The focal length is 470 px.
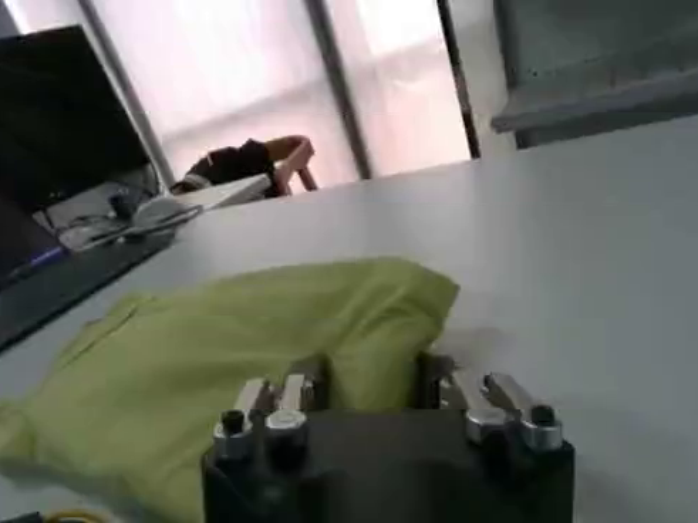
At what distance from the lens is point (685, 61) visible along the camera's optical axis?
91.8 cm

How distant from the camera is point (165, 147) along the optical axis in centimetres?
252.3

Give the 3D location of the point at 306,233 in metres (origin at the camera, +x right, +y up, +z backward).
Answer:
(-0.046, 0.030, -0.509)

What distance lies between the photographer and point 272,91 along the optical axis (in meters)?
2.042

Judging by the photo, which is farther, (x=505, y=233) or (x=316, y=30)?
(x=316, y=30)

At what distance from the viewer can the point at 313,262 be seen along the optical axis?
1.383ft

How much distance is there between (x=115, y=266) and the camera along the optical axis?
627 millimetres

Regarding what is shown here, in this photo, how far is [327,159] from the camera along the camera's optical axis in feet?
6.813

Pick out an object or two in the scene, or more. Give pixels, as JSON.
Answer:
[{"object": "green fabric", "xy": [242, 356]}]

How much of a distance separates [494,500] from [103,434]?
19.8 centimetres

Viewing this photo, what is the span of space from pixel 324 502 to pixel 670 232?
256mm

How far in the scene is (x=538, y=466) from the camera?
0.385 feet

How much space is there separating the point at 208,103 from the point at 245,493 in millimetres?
2359

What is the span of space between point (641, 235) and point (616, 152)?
173 millimetres

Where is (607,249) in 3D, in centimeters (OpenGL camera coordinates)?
(15.3, 0.7, -27.3)

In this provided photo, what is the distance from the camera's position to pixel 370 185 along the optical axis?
607mm

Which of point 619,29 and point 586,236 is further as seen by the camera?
point 619,29

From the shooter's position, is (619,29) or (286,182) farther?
(286,182)
